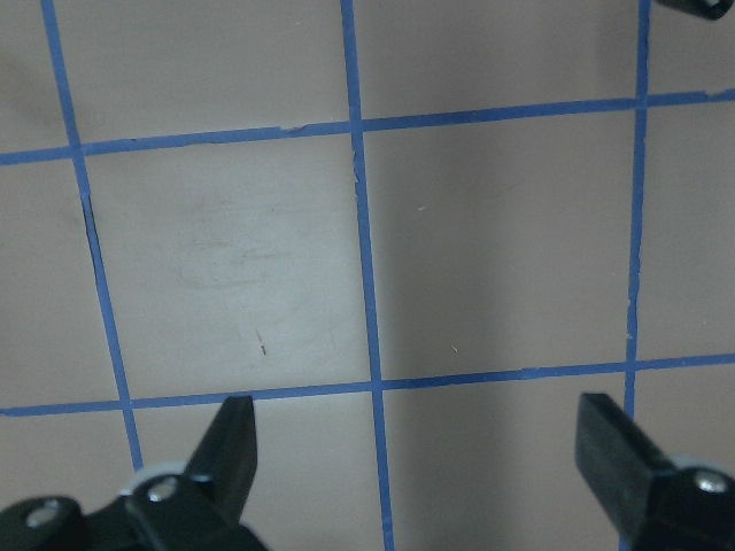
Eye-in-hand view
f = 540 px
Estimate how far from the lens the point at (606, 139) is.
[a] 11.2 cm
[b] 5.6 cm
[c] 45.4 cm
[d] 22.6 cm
[c]
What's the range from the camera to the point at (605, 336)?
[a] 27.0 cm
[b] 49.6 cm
[b]
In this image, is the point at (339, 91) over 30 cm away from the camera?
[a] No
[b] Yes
[b]
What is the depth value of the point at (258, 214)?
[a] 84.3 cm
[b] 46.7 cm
[b]
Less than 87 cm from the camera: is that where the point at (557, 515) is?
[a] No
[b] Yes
[b]
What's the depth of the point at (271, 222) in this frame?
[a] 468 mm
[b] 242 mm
[a]
